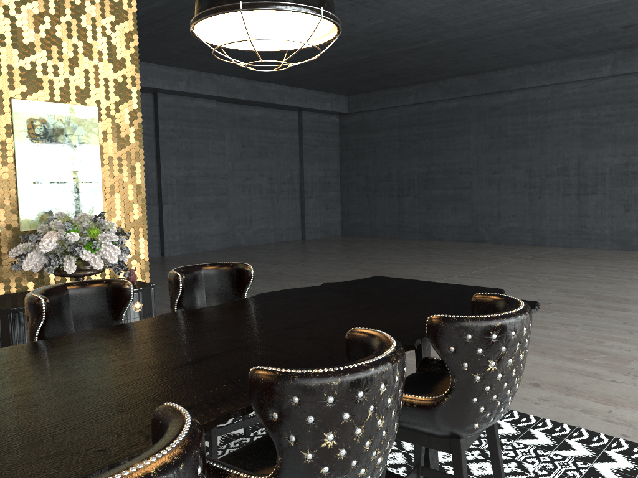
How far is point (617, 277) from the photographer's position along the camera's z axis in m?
8.82

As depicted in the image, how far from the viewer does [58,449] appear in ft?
4.28

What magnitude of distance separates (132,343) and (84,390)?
514mm

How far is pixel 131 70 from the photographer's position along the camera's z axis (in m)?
5.23

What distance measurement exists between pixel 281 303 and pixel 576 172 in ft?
38.4

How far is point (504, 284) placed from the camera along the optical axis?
8.45 meters

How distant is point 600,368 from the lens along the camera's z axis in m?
4.53

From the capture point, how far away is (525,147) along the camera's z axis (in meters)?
13.5

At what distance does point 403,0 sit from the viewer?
838 cm

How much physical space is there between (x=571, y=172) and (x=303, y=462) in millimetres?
13087

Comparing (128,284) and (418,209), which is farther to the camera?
(418,209)

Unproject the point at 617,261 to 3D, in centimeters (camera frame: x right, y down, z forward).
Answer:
(573, 53, 1061)

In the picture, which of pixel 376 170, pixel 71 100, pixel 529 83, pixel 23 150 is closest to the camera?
pixel 23 150

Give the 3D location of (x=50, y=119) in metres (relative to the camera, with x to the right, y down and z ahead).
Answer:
(-2.27, -0.97, 4.68)

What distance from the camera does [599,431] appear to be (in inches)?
133

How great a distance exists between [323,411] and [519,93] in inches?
540

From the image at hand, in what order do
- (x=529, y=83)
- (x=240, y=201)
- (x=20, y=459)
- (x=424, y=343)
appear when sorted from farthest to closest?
(x=240, y=201)
(x=529, y=83)
(x=424, y=343)
(x=20, y=459)

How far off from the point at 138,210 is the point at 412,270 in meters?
5.90

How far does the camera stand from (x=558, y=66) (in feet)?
41.6

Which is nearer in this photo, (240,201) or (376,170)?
(240,201)

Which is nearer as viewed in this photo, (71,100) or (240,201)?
(71,100)

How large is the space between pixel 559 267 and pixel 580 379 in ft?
20.3

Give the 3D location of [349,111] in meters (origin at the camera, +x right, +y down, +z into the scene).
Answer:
(0.94, -3.73, 16.91)
